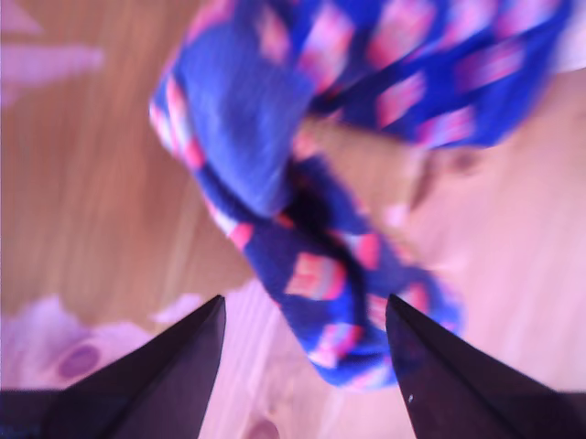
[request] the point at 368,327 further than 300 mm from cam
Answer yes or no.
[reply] No.
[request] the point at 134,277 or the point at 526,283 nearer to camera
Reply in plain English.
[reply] Between the point at 526,283 and the point at 134,277, the nearer to the camera turns out to be the point at 134,277.
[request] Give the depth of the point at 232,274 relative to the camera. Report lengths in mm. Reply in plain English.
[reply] The point at 232,274 has a depth from the camera of 173 mm.
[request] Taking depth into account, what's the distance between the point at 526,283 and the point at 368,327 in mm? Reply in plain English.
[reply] Measured in 3D, the distance from the point at 526,283 to the point at 368,327 is 142 mm.
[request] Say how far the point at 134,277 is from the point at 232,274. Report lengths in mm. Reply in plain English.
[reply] Measured in 3D, the distance from the point at 134,277 to the point at 232,274 is 38 mm.
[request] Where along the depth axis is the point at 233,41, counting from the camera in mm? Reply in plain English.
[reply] The distance from the camera to the point at 233,41 is 101 mm.
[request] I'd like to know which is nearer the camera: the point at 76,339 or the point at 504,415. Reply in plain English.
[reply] Comparing the point at 76,339 with the point at 504,415, the nearer to the camera is the point at 504,415.
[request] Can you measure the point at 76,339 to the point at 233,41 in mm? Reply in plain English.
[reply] The distance separating the point at 76,339 and the point at 233,41 is roughly 126 mm.
